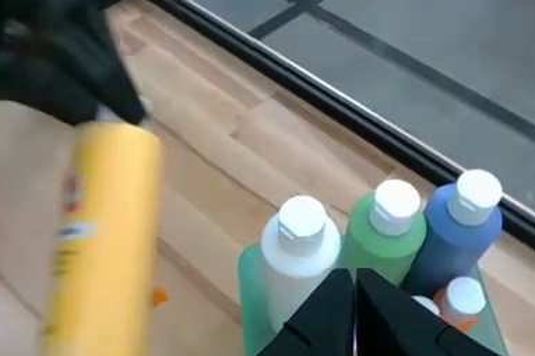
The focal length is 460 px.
To crop away whatever lies beyond the yellow bottle at (105,254), on the side opposite the cap at (475,198), which edge of the image would you trim, left or right?
A) right
B) left
Answer:
B
Imagine wiping the image blank with a sideways stroke beginning at the left border. Does the cap at (475,198) vanish ahead of the centre point?
A) yes
B) no
Answer:
B
